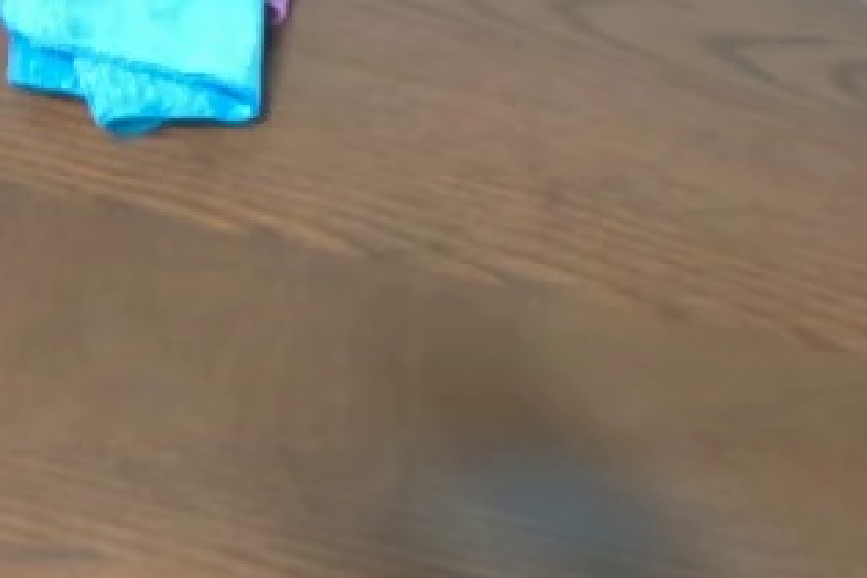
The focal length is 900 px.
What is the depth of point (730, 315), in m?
0.500
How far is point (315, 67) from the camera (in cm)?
53.2
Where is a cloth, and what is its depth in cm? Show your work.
Position in the image: (138, 45)
Edge pixels: (12, 41), (264, 15)
Apparent size = √((264 - 12)² + (41 - 15)²) = 253 px
Actual size ≈ 12.9 cm
Distance = focal length · actual size / apparent size = 900 · 12.9 / 253 = 45.9 cm
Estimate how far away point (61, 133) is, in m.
0.470
